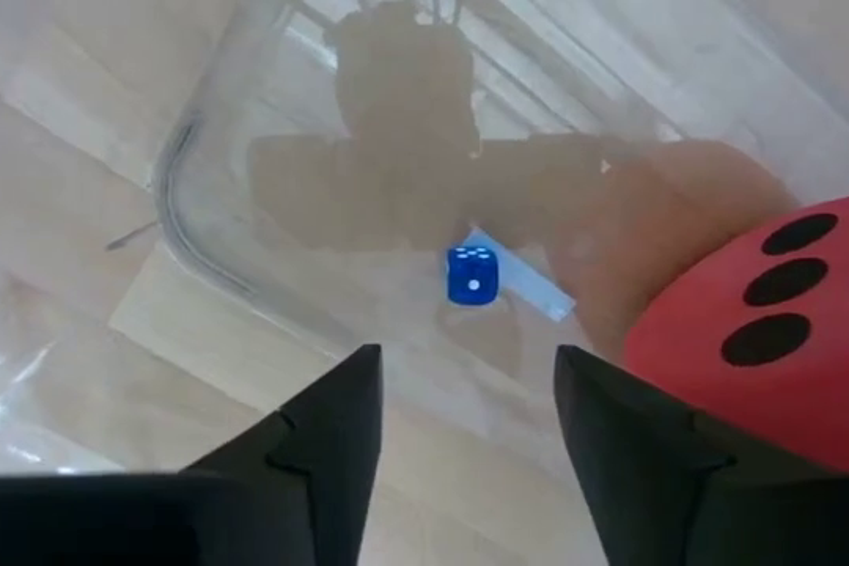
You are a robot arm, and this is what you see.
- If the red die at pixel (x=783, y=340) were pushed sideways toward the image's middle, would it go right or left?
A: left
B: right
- A
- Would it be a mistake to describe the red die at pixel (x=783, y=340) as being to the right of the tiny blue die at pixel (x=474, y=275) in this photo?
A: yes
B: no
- B
